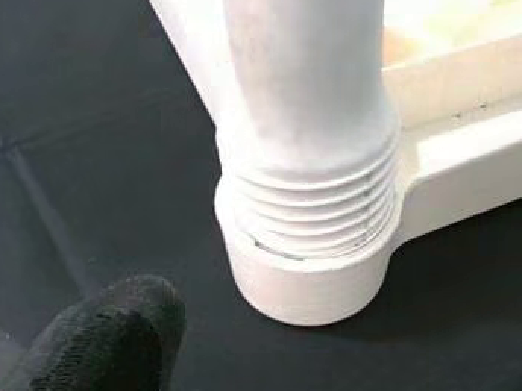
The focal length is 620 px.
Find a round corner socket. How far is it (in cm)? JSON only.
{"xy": [310, 293], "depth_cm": 17.9}
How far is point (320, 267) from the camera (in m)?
0.17
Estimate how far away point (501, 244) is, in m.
0.23
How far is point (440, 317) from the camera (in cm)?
20.8
